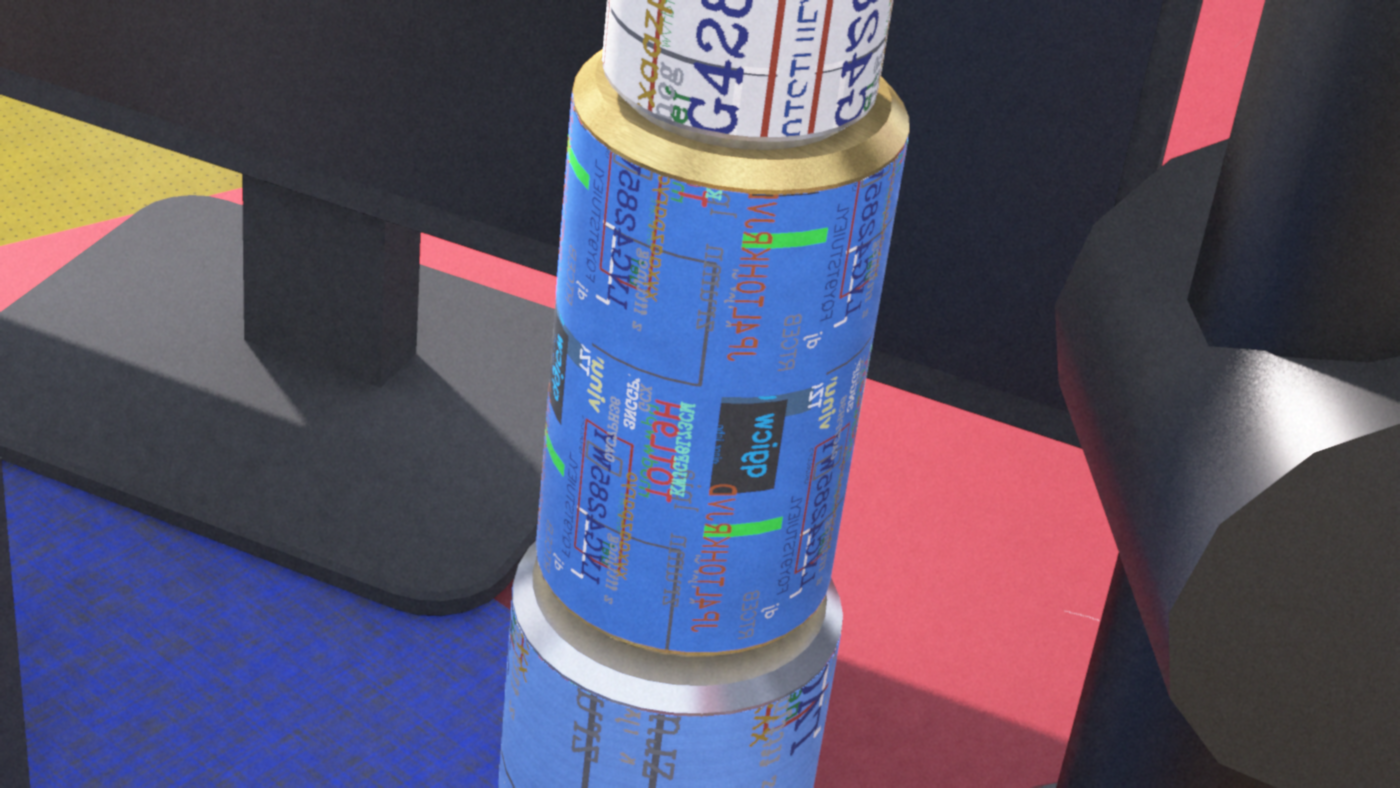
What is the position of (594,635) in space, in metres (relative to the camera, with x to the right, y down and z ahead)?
(-0.023, 0.052, 0.495)

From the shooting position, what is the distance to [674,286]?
0.436 meters

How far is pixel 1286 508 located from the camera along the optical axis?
43.2 centimetres

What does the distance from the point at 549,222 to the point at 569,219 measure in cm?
26.4

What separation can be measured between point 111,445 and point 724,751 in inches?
13.04

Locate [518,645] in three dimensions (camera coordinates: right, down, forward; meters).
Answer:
(-0.040, 0.055, 0.505)

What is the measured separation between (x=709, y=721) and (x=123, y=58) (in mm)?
373

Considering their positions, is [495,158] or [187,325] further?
[187,325]

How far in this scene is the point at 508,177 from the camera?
71.3 centimetres

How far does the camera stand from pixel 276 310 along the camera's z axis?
2.610 ft

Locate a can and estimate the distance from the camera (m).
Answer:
(708, 371), 0.446 m

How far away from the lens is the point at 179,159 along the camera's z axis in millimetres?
2727

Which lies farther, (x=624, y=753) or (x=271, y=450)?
(x=271, y=450)

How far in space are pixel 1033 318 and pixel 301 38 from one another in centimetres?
24.5

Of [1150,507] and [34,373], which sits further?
[34,373]

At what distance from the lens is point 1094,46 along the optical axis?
613 millimetres

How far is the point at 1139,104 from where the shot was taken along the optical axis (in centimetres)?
61.6

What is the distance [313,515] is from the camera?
28.87 inches
